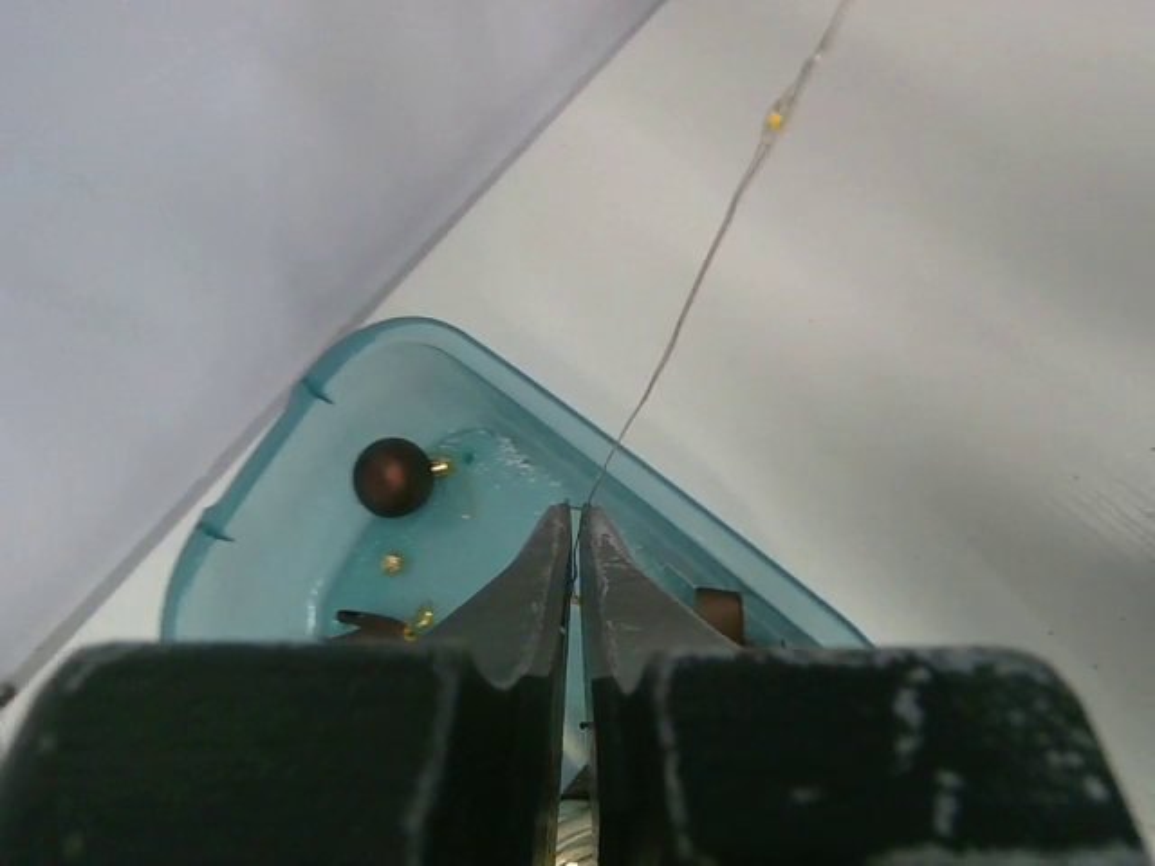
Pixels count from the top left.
[request] In this image, is the dark brown ball narrower than 19 millimeters?
1. Yes
2. No
[reply] 2
[request] Report the depth value at the dark brown ball.
1. 406 millimeters
2. 56 millimeters
3. 210 millimeters
4. 109 millimeters
[reply] 1
